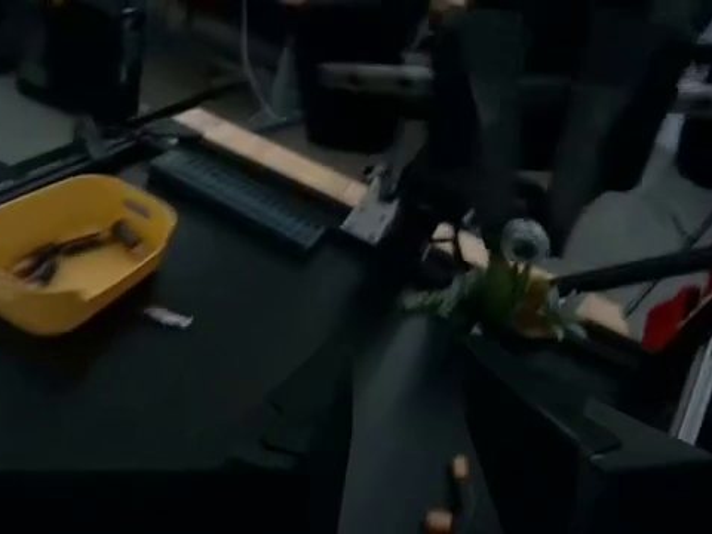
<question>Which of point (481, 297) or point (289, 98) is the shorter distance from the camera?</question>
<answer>point (481, 297)</answer>
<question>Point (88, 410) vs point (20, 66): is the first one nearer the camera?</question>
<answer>Yes.</answer>
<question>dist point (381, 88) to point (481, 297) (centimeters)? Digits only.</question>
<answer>37.7</answer>
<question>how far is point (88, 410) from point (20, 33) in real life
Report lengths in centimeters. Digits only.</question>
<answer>252.7</answer>
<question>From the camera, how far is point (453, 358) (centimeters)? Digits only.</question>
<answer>52.4</answer>
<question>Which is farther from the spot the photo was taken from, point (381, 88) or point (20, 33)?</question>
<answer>point (20, 33)</answer>
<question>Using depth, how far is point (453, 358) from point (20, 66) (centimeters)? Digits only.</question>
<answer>262.3</answer>
